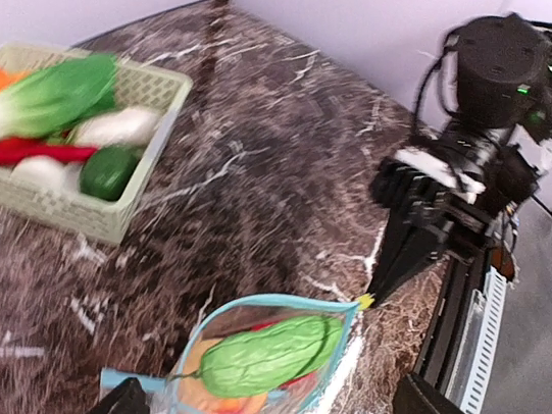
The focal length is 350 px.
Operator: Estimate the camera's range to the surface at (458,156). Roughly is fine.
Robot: about 22 centimetres
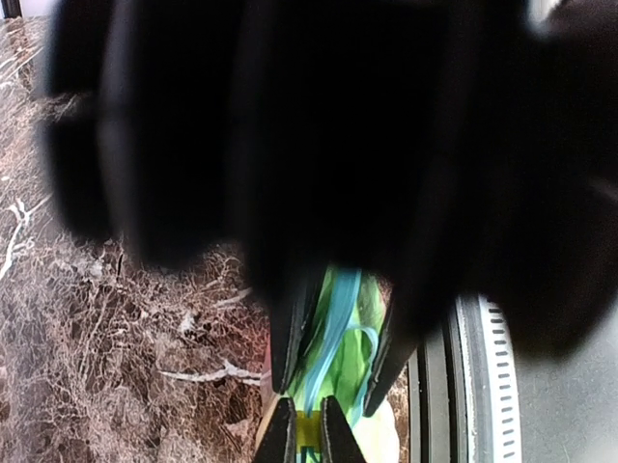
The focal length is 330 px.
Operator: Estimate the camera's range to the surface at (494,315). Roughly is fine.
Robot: about 28 centimetres
